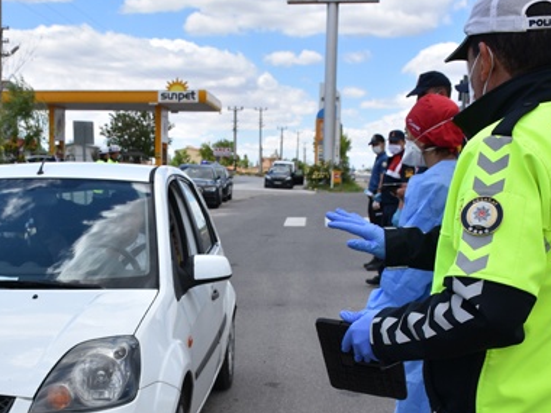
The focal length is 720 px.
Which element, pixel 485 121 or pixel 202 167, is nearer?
pixel 485 121

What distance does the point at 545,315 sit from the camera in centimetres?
155

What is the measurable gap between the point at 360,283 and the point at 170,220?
6.17 metres

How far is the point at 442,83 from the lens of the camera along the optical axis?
4.63m

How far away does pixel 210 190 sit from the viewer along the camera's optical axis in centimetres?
2494

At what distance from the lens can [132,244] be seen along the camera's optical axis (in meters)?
3.72

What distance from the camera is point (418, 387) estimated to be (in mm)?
2855

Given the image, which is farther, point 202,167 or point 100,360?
point 202,167

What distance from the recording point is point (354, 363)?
2.05 metres

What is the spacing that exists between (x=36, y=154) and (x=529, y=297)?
26.0 metres

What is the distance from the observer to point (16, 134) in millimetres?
19115

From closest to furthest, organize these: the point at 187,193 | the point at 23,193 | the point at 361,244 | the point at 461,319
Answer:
the point at 461,319 → the point at 361,244 → the point at 23,193 → the point at 187,193

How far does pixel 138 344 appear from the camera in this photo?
2917 millimetres

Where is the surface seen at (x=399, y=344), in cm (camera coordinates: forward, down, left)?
(163, 31, -27)

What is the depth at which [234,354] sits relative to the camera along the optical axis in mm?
5552

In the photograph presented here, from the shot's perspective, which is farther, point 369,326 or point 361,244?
point 361,244

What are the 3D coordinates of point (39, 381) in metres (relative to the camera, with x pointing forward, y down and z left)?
(2.63, 0.65, 0.88)

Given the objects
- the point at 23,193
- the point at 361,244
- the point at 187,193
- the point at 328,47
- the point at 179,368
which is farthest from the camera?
the point at 328,47

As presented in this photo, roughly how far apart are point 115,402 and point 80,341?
0.94ft

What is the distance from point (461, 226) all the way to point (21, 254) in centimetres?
269

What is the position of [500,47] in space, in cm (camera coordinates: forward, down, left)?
(171, -37, -51)

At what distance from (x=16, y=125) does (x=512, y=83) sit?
752 inches

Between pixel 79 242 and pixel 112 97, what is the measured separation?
139 feet
